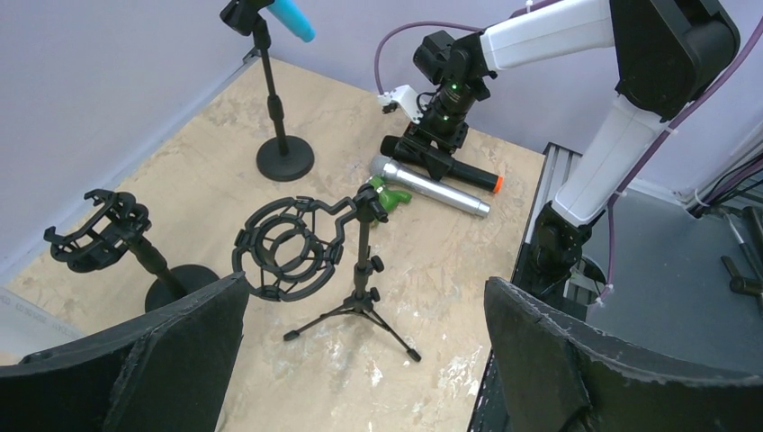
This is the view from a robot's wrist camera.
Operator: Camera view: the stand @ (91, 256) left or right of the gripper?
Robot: left
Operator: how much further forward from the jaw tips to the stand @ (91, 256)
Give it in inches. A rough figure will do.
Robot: 7
